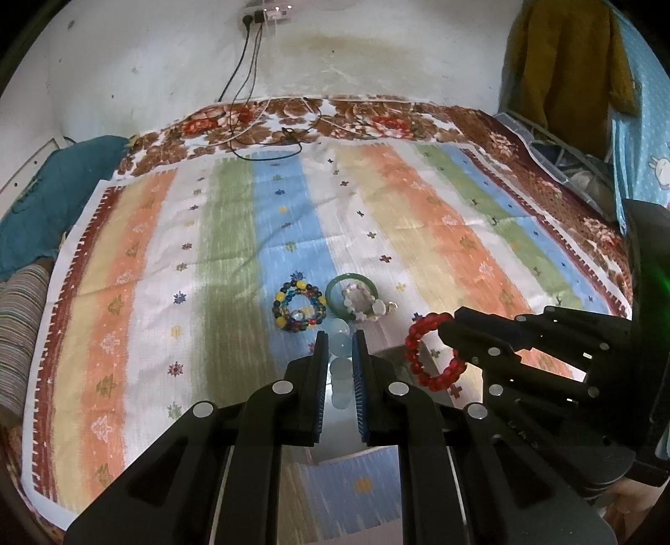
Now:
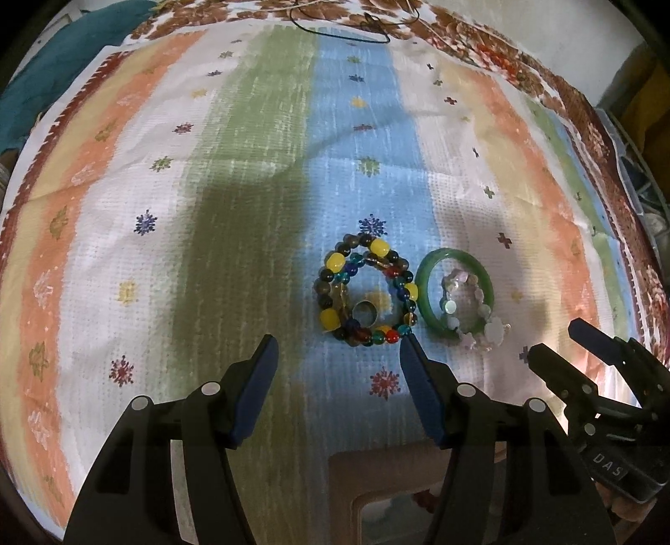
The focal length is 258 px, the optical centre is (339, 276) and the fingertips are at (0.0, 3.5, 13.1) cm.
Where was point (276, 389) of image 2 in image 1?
[259, 360]
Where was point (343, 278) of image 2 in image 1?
[285, 303]
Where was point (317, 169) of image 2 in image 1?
[264, 255]
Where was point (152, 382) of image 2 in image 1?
[195, 369]
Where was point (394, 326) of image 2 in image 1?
[314, 318]
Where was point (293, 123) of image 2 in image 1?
[248, 233]
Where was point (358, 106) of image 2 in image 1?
[283, 212]
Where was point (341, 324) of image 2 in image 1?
[287, 322]
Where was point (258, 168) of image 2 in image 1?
[235, 261]
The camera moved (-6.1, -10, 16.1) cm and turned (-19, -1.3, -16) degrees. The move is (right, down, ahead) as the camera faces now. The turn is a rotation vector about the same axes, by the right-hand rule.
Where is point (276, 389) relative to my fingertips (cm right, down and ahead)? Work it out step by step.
Match in image 1: (259, 360)
Lens distortion: small
With the camera's turn undone = (259, 360) rotated by (19, 1.3, 16) degrees = (261, 249)
Shift in y = 249 - 389 = -140 px
Pixels from centre = 249 - 276 = -27 px
Depth = (focal length × move down - pixels from centre × move ahead) / shift = (258 × (-10) - (-27) × 16.1) / (-140) = (-2580 - (-434.7)) / (-140) = -2145.3 / (-140) = 15.3 cm
Right of the camera ≈ -4.1 cm
Down from the camera ≈ 7.3 cm
Offset = (right, down, depth) - fingertips = (-4.1, 7.3, 15.3) - (0.0, 3.5, 13.1) = (-4.1, 3.8, 2.2) cm
Between the fingers? no
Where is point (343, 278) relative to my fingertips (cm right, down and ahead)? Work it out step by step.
Match in image 1: (285, 303)
Lens distortion: small
With the camera's turn undone = (285, 303) rotated by (19, 1.3, 16) degrees = (296, 202)
Shift in y = 202 - 278 = -76 px
Pixels from centre = 202 - 276 = -74 px
Depth = (focal length × move down - pixels from centre × move ahead) / shift = (258 × (-10) - (-74) × 16.1) / (-76) = (-2580 - (-1191.4)) / (-76) = -1388.6 / (-76) = 18.3 cm
Right of the camera = (x - centre x) × depth / focal length = (343 - 339) × 18.3 / 258 = 0.3 cm
Down from the camera = (y - centre y) × depth / focal length = (278 - 276) × 18.3 / 258 = 0.1 cm
Offset = (right, down, depth) - fingertips = (0.3, 0.1, 18.3) - (0.0, 3.5, 13.1) = (0.3, -3.4, 5.2) cm
Between the fingers? no
